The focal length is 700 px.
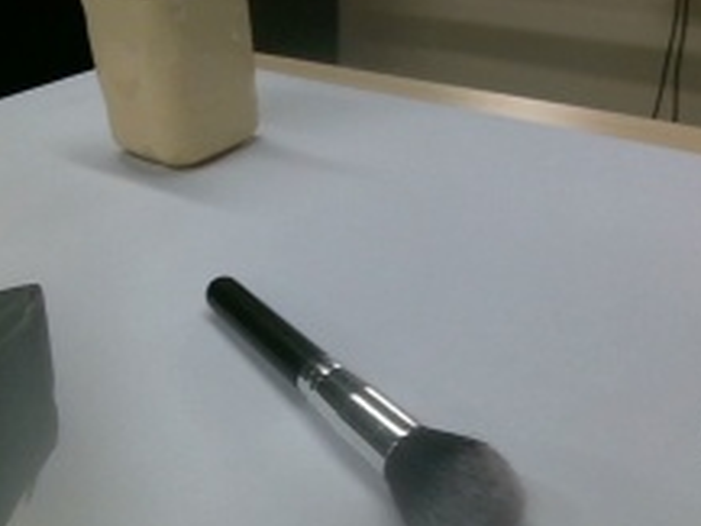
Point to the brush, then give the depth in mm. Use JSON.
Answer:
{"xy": [363, 417], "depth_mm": 223}

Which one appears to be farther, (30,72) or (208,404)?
(30,72)

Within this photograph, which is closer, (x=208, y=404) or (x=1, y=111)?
(x=208, y=404)

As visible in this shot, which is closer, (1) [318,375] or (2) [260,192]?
(1) [318,375]

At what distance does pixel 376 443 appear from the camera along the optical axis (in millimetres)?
217

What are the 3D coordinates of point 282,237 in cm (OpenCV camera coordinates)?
(-3.5, -1.3, 36.0)

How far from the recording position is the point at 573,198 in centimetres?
38.0

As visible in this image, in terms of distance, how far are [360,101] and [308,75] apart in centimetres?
15.8

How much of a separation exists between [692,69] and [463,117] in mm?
1093

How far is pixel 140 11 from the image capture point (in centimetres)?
38.7

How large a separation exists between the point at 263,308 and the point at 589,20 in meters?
1.372

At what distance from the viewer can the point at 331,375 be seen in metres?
0.239

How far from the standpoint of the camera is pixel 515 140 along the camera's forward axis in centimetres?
45.1

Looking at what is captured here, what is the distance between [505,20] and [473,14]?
77 mm

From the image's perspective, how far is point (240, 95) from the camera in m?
0.450

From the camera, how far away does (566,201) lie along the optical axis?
1.233 ft

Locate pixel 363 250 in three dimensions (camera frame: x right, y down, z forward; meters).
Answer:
(0.006, -0.006, 0.345)

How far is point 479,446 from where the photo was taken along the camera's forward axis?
19.4 cm
